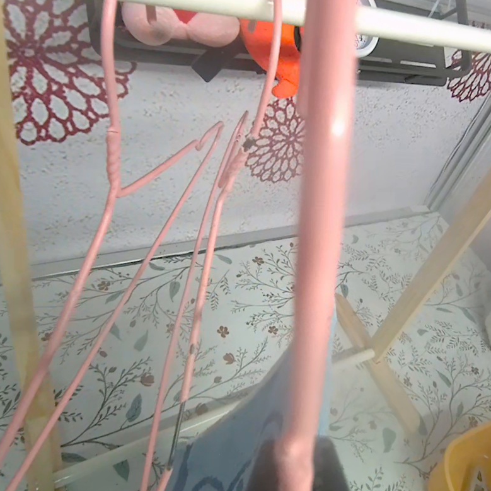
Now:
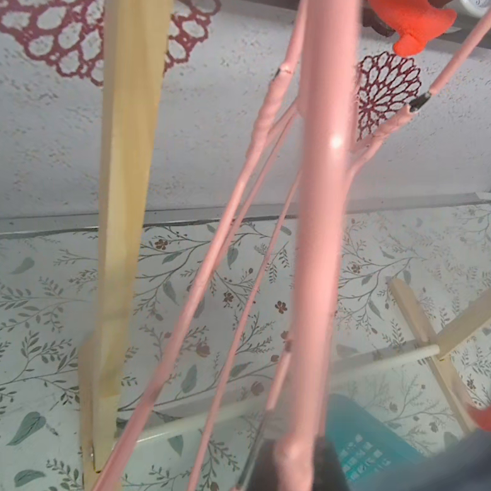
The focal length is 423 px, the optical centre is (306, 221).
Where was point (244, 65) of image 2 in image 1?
[165, 114]
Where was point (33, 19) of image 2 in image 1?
out of view
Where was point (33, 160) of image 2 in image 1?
out of view
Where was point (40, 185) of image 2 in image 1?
out of view
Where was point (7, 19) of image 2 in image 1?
out of view
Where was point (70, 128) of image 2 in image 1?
hidden
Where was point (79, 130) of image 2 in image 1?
hidden
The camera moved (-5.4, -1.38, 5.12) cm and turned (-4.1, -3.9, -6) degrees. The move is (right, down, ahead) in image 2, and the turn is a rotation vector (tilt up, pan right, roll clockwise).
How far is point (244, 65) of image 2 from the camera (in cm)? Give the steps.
Same point in image 1: (165, 114)
Lens distortion: small, but non-square pixels can throw off triangulation
Depth ≈ 48.0 cm
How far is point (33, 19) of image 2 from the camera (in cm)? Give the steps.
Same point in image 1: out of view, so can't triangulate
Depth ≈ 36.2 cm
